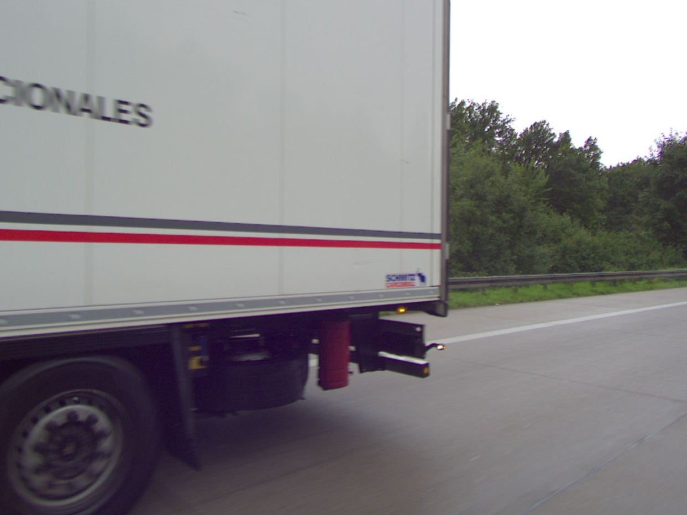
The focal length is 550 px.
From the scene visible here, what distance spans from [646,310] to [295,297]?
1369cm

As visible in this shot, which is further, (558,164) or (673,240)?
(558,164)

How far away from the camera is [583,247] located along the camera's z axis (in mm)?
30633

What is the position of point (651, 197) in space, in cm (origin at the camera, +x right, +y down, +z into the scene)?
(2182, -414, 4083)

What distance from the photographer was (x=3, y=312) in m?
2.23

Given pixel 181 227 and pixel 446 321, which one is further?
pixel 446 321

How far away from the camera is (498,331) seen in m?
10.4

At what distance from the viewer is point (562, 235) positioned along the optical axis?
36.3 meters

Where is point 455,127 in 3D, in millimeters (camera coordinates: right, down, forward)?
(958, -1080, 4832)

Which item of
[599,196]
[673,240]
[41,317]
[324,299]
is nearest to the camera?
[41,317]

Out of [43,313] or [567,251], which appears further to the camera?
[567,251]

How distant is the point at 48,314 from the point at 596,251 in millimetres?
32431

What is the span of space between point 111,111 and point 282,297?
138cm

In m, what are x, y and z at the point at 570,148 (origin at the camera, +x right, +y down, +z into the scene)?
(30.12, -14.03, 75.67)

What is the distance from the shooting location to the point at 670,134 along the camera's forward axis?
4329 centimetres

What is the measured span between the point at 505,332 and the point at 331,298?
7.40 meters

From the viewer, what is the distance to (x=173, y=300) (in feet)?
9.34

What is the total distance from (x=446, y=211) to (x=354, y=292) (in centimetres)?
2175

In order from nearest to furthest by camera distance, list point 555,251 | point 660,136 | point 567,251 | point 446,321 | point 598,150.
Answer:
point 446,321, point 567,251, point 555,251, point 660,136, point 598,150

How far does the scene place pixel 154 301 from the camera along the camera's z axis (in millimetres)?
2723

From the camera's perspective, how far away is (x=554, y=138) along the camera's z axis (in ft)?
246

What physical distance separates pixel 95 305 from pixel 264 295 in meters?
0.99

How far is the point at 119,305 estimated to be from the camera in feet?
8.38
